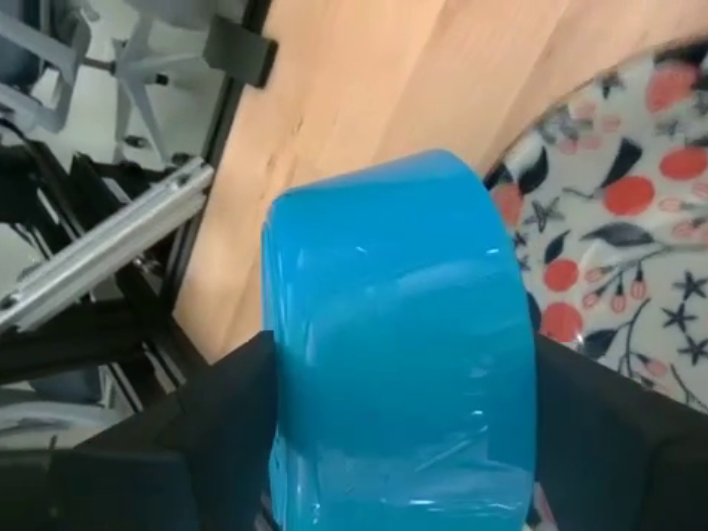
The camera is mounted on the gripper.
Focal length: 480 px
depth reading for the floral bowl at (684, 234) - 12.7 centimetres
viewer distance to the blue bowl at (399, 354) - 9.2 centimetres
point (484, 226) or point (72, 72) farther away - point (72, 72)
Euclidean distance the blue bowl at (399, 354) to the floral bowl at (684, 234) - 9.0 centimetres
